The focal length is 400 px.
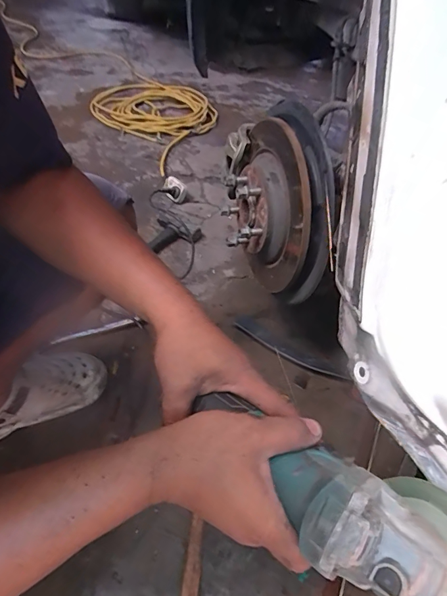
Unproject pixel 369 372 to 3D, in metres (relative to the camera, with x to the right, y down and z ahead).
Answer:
(0.119, 0.060, 0.323)

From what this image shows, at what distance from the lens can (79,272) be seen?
0.40 meters

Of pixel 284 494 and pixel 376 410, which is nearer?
pixel 284 494

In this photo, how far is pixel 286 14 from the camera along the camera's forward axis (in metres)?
0.99

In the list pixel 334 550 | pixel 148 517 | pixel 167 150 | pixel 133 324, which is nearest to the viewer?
pixel 334 550

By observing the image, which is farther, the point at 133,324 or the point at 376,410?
the point at 133,324

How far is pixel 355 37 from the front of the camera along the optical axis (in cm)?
77.2

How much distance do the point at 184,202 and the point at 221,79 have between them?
980mm

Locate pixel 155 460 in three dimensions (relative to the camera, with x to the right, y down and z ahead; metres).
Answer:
(-0.049, 0.116, 0.284)

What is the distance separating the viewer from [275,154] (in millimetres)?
628

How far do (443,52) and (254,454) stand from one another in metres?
0.30

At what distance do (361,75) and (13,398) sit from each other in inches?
27.24

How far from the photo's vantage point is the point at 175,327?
1.183 ft

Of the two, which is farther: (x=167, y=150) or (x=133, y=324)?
(x=167, y=150)

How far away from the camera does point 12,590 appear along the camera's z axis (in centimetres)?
25.8

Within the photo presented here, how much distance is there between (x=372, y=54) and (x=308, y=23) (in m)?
0.91

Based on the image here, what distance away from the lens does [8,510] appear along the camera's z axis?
0.27m

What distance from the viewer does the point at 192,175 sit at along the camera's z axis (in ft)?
4.15

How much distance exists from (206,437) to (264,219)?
429 mm

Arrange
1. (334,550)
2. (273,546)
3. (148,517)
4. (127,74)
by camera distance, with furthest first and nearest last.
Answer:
(127,74) → (148,517) → (273,546) → (334,550)

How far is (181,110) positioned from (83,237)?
4.267 ft

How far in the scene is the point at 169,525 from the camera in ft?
2.11

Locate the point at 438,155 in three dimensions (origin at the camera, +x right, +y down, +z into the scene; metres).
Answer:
(0.203, -0.134, 0.375)
